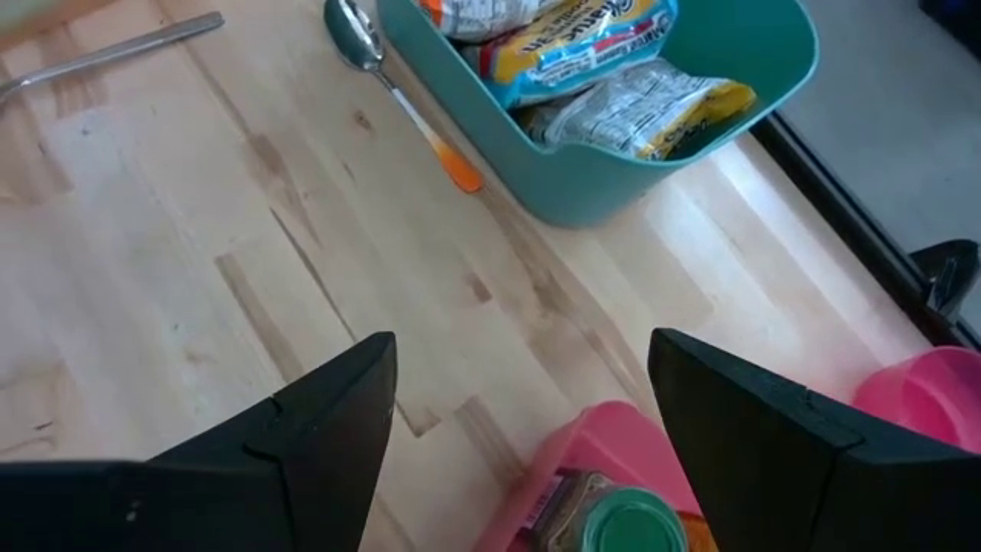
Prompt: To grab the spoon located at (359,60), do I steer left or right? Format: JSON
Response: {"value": "left"}

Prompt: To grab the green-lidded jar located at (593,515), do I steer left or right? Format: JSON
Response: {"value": "right"}

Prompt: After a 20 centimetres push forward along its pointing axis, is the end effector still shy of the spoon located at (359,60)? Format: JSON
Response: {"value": true}

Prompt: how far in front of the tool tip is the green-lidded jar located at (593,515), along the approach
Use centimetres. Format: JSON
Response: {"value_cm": 4.7}

